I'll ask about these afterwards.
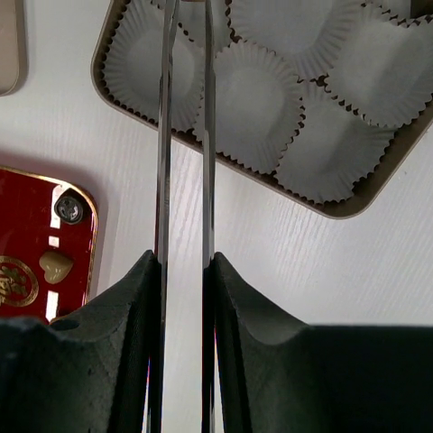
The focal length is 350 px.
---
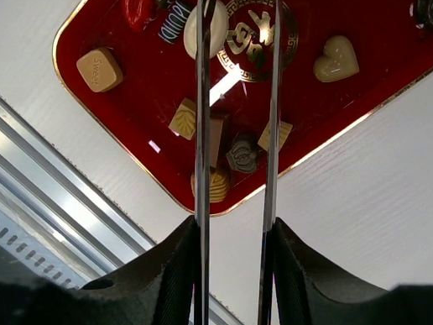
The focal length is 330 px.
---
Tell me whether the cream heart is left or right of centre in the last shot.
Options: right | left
right
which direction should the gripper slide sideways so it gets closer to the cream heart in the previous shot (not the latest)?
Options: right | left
left
